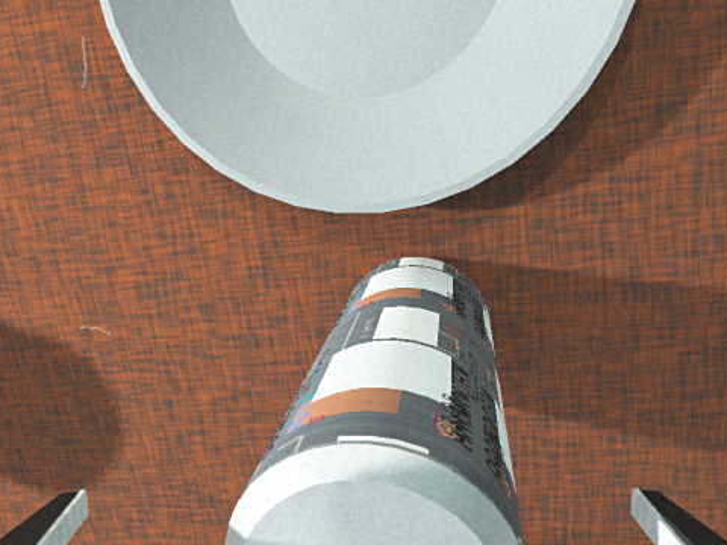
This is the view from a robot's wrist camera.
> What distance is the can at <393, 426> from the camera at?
Approx. 10.5 centimetres.
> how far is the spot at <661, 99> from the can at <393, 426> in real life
Approx. 15.3 centimetres.
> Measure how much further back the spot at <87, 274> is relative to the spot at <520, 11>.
Approx. 5.5 centimetres.
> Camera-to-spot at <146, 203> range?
Approx. 23.3 centimetres.
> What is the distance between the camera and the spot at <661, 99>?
Approx. 19.8 centimetres.
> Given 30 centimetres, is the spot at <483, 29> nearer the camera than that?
Yes.
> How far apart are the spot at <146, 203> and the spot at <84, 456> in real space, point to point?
Approx. 12.2 centimetres.
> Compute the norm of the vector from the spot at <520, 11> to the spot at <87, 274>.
Approx. 18.8 centimetres.
